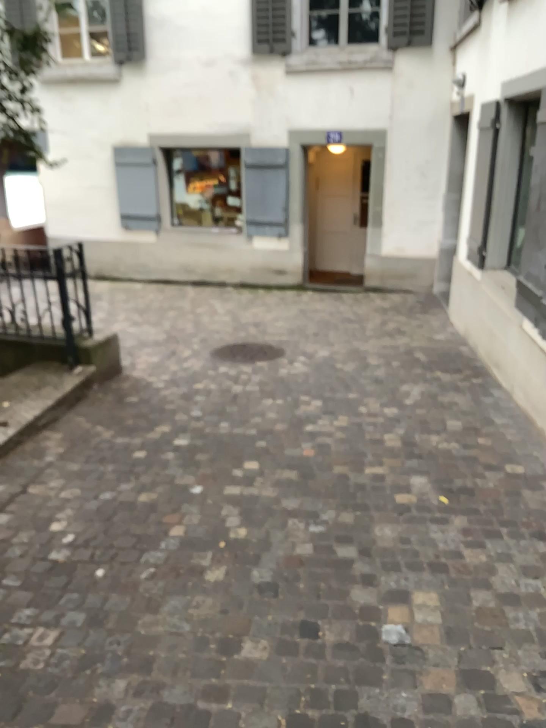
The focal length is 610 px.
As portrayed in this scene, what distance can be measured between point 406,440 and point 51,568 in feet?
7.10

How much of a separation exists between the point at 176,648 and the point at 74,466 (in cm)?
172

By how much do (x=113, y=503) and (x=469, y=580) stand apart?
175cm

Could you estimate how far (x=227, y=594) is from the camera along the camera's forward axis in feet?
7.84

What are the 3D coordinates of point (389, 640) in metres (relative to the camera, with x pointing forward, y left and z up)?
(2.11, -0.40, -0.97)

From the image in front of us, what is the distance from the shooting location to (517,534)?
8.85ft

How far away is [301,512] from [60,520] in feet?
3.87

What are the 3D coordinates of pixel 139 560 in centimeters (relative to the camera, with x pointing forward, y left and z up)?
(264, 57, -88)

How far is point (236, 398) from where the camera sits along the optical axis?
471cm

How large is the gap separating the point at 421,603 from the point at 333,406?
2.25m

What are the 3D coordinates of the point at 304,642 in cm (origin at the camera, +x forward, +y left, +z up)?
(212, -11, -99)

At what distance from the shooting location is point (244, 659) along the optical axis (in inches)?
81.0

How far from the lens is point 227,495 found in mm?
3201

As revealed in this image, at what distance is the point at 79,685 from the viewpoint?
1.98 meters

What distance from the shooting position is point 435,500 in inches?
119

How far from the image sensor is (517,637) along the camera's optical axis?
210cm

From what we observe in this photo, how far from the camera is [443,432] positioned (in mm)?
3898

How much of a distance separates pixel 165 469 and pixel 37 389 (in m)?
1.73
